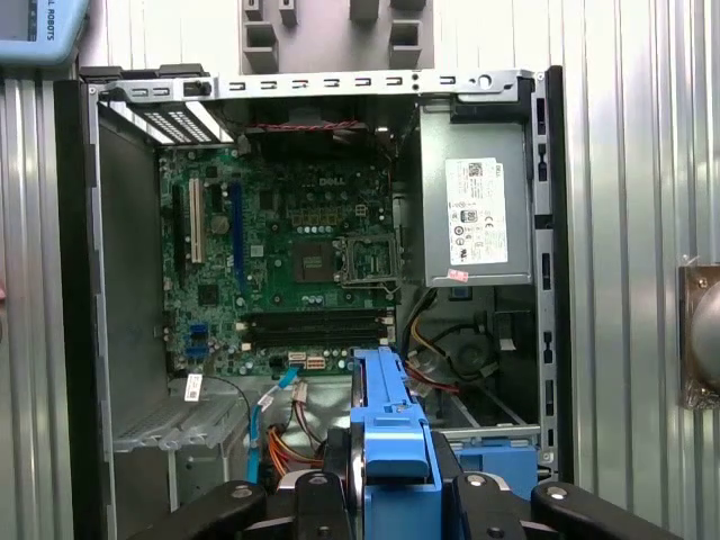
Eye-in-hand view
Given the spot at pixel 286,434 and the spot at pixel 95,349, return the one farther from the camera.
spot at pixel 286,434
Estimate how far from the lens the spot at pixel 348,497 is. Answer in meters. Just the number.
0.117
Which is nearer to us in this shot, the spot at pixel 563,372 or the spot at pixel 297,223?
spot at pixel 563,372
